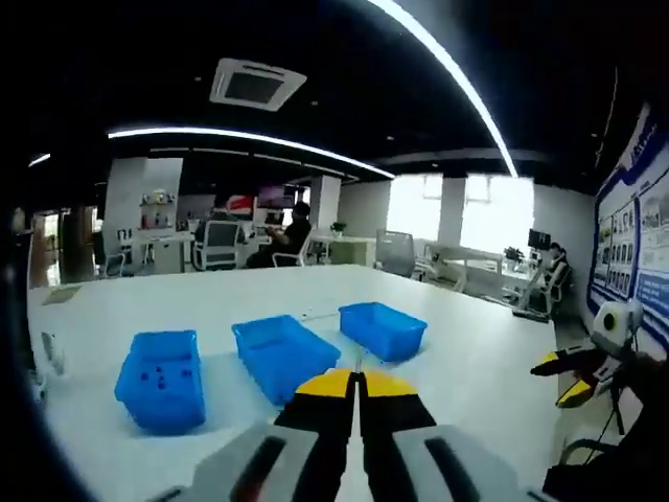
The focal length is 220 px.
<question>How far is the spot at pixel column 171, row 213 from me, looking through this camera (m)?</question>
<answer>2.63 meters.</answer>
<question>How far off is the spot at pixel column 388, row 212 from whoever took this picture (m)?</question>
<answer>5.14 meters.</answer>
<question>Need the farther of the spot at pixel column 250, row 145 and the spot at pixel column 381, row 163 from the camera.</question>
<answer>The spot at pixel column 381, row 163.</answer>
<question>Camera-to-spot at pixel column 261, row 197 range (m)?</question>
<answer>3.00 meters.</answer>
